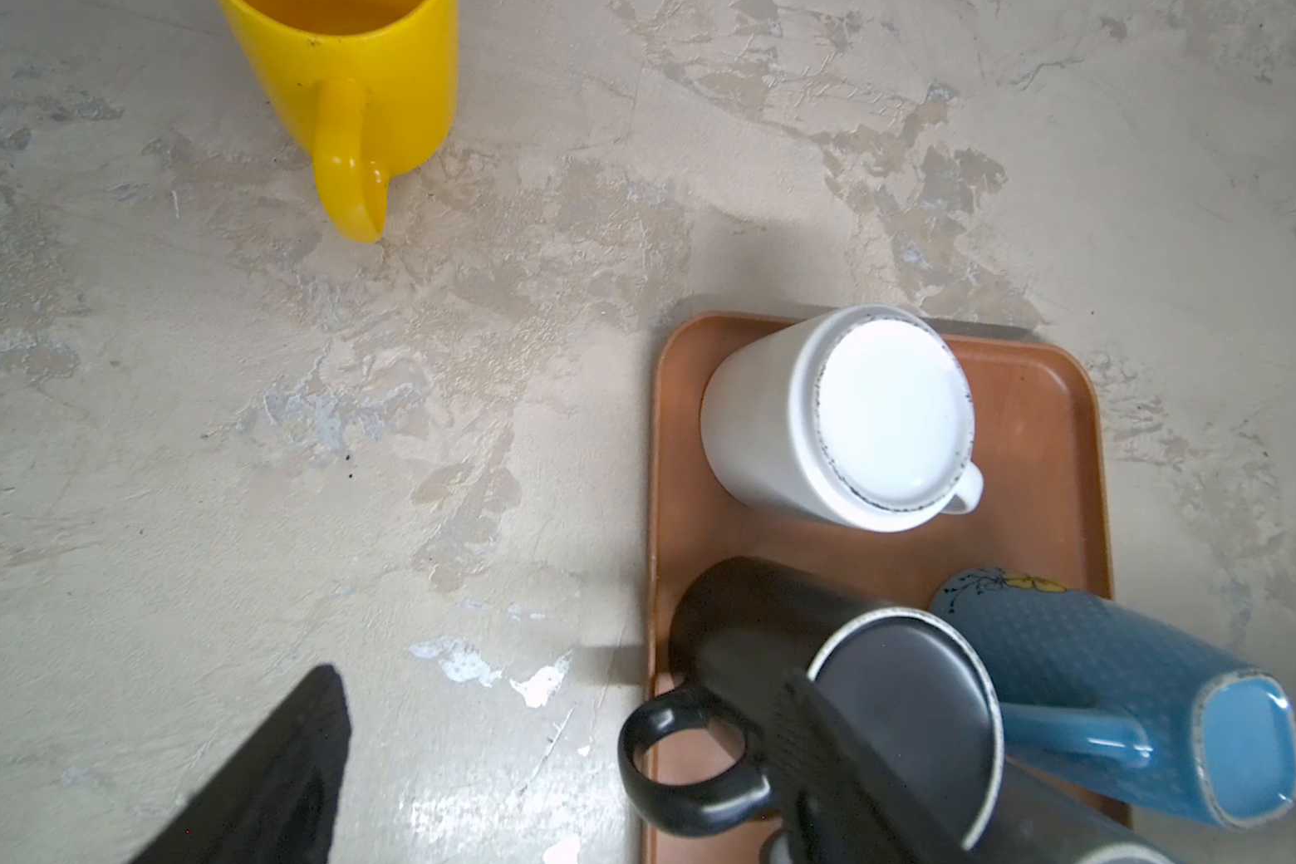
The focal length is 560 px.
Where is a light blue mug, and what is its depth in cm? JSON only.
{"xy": [1136, 711], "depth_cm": 20.8}
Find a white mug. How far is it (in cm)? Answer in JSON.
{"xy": [837, 407], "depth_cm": 20.6}
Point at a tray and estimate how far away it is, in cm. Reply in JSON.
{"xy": [1037, 524], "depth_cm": 31.6}
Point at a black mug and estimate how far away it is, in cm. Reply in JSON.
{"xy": [760, 625], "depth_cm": 21.4}
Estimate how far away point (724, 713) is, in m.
0.222
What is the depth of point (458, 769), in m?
0.244
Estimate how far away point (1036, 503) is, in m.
0.318
